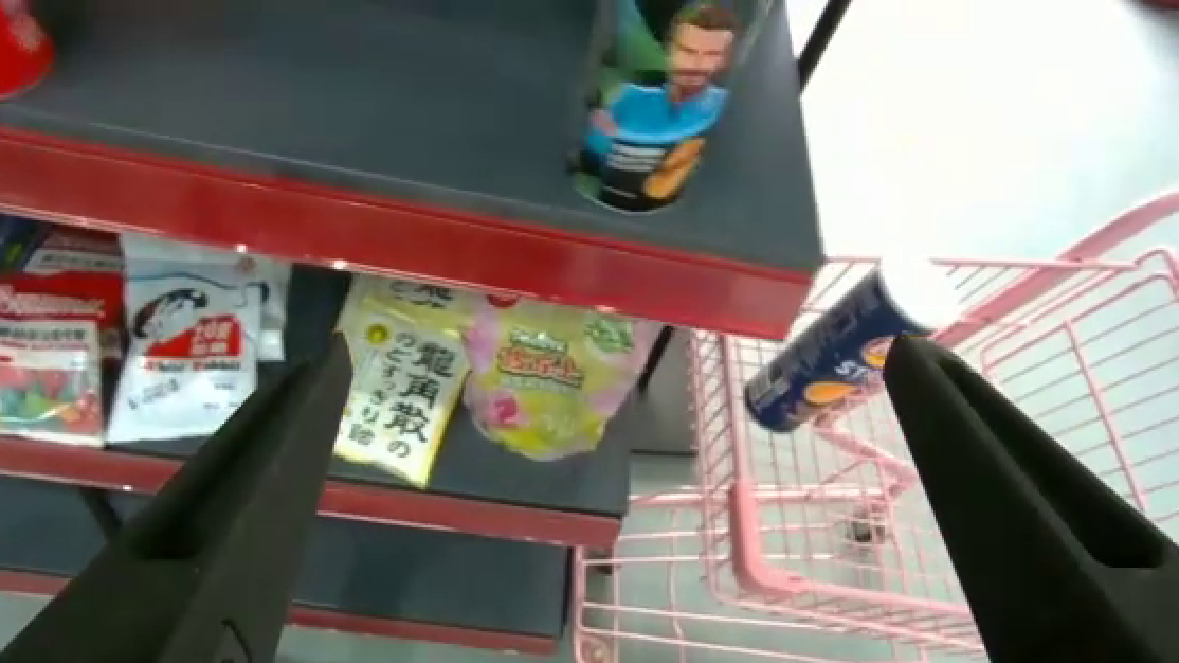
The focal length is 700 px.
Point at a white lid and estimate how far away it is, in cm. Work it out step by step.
Position in the image: (921, 293)
Edges: (901, 256), (938, 330)
Size in pixels = √((938 − 901)² + (330 − 256)²) = 83 px
Real size ≈ 6.2 cm
Depth = focal length × real size / size in pixels = 700 × 6.2 / 83 = 52.3 cm
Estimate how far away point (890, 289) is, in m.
0.514
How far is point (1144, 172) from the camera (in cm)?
212.9
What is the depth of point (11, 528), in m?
0.971
